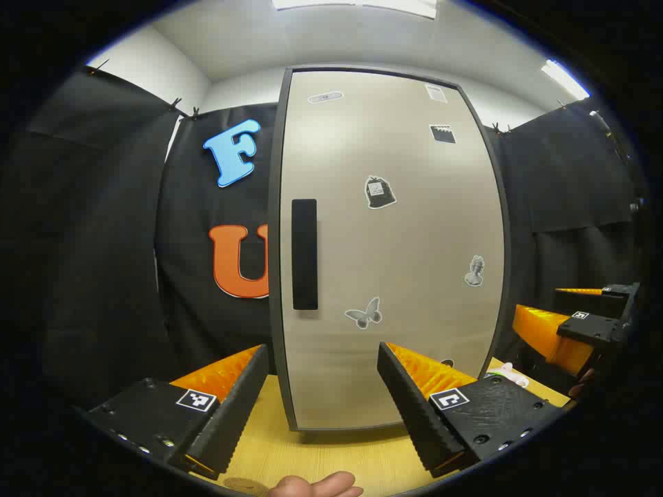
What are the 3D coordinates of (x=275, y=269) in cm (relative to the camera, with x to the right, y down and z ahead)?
(-7.0, 3.0, 27.1)

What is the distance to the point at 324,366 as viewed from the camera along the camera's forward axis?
0.885 feet

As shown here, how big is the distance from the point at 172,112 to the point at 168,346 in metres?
1.223

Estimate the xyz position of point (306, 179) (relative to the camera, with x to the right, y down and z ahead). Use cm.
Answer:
(-3.3, -10.2, 27.5)

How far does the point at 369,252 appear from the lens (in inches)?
10.81

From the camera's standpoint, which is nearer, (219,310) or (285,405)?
(285,405)

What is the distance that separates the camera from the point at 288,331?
26.9 centimetres

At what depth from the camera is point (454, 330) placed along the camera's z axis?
0.277 meters

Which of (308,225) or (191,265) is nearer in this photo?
(308,225)

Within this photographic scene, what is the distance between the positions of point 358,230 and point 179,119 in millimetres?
1203

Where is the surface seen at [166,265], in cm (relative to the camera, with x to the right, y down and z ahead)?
(-64.3, 7.3, 68.8)

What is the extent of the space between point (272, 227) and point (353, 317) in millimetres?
167

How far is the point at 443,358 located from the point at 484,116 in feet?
4.708

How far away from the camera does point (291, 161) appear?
0.904 feet

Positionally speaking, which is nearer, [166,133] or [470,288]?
[470,288]

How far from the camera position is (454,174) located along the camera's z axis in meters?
0.284

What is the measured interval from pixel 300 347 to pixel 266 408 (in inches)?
18.05

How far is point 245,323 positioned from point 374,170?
2.296 feet

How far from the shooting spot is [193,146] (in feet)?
2.549

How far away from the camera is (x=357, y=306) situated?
272 mm

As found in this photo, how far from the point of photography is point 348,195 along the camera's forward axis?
0.277m
